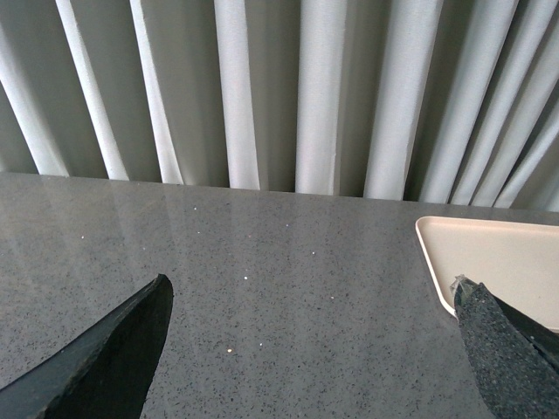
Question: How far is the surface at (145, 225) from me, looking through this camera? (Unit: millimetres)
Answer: Approximately 570mm.

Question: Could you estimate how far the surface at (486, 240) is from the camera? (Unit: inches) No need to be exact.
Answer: I'd estimate 21in.

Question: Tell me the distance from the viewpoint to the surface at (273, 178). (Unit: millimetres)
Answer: Approximately 693mm.

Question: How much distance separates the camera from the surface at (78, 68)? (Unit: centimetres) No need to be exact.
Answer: It's about 57cm away.

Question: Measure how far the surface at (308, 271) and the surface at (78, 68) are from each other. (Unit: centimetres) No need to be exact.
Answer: They're about 50cm apart.

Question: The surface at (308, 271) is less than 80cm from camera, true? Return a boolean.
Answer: True

